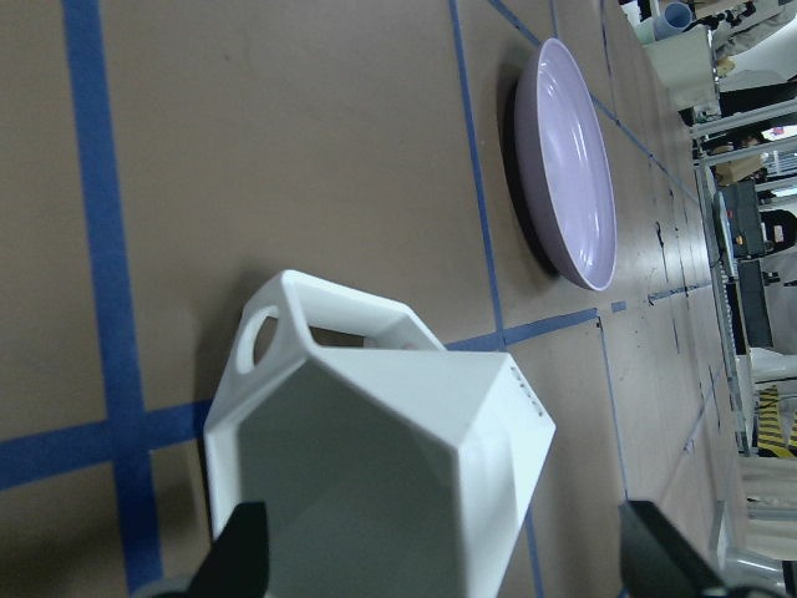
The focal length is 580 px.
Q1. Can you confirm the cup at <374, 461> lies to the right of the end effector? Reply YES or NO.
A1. NO

